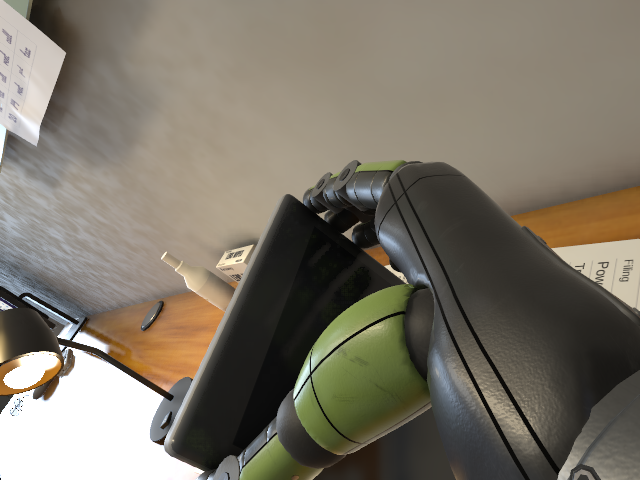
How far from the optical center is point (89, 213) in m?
0.934

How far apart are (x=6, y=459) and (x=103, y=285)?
66.8 centimetres

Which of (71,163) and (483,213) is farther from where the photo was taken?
(71,163)

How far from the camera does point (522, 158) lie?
1.280ft

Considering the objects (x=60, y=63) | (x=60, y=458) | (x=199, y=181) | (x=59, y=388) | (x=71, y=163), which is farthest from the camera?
(x=59, y=388)

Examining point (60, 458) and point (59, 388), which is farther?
point (59, 388)

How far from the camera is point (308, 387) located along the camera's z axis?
11.0 cm

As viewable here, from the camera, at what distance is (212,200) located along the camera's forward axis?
67.6cm

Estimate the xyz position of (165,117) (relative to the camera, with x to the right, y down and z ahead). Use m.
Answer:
(-0.190, -0.151, 0.548)

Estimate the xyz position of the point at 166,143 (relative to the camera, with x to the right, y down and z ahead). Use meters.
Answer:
(-0.206, -0.129, 0.595)

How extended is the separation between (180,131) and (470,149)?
353 millimetres

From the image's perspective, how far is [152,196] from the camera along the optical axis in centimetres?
74.7

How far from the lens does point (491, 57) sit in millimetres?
327

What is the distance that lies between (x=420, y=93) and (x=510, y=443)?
34.9 centimetres

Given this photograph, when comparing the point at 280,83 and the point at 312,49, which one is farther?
the point at 280,83

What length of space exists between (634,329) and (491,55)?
0.988 feet

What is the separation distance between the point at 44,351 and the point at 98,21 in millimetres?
407

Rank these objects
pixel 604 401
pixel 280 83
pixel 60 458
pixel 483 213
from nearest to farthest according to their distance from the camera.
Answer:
pixel 604 401 < pixel 483 213 < pixel 280 83 < pixel 60 458

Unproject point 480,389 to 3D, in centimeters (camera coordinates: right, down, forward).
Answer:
(2.7, 2.5, 7.5)

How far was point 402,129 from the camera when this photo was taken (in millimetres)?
416

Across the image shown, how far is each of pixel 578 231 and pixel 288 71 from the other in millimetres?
294

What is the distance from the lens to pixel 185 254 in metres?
0.911

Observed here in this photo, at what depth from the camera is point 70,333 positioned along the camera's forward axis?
2.041 metres
